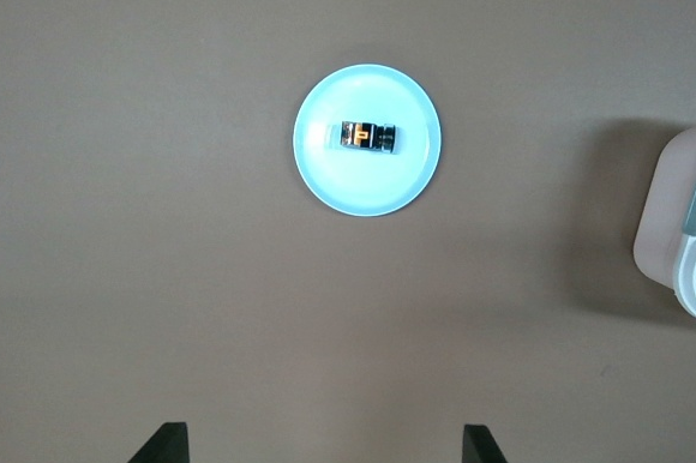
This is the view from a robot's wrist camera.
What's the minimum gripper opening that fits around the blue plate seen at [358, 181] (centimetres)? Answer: 18.6
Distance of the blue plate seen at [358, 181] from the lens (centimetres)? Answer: 60.4
